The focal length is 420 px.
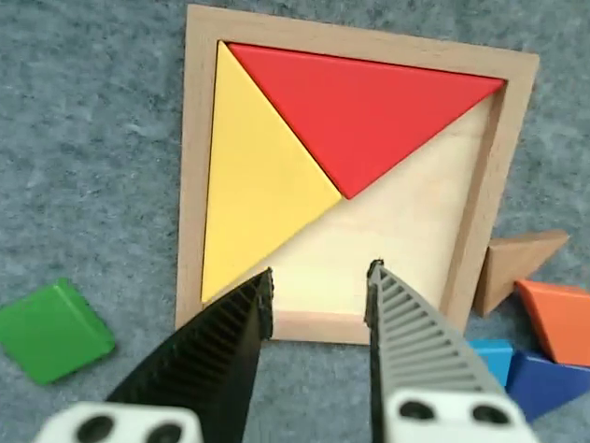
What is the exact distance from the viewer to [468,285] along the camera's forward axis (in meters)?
0.18

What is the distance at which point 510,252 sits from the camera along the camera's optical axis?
0.17 m

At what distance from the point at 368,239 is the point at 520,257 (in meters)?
0.06

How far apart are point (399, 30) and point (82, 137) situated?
0.12 metres

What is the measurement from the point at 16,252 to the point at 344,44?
0.15 meters

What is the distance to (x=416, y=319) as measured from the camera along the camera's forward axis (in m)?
0.10

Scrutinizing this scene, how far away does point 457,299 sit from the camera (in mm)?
178

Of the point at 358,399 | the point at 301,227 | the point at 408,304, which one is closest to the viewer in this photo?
the point at 408,304

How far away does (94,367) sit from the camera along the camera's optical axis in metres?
0.18

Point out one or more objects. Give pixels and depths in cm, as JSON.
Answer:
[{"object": "large red triangle", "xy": [369, 104], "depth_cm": 14.9}, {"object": "large yellow triangle", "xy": [252, 184], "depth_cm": 15.6}, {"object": "green square", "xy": [51, 329], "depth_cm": 16.8}, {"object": "square wooden tray", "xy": [197, 164], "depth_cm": 15.3}]

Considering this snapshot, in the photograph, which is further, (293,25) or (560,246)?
(560,246)

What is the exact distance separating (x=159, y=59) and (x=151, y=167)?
0.04m

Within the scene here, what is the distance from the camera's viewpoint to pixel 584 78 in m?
0.16

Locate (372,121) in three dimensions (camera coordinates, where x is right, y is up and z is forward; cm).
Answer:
(2.8, 3.6, 15.1)

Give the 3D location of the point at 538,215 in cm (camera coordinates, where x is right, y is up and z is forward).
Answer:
(10.2, 0.3, 17.8)

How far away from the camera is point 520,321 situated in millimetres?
193

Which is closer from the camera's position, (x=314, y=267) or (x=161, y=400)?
(x=161, y=400)

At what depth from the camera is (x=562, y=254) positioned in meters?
0.18
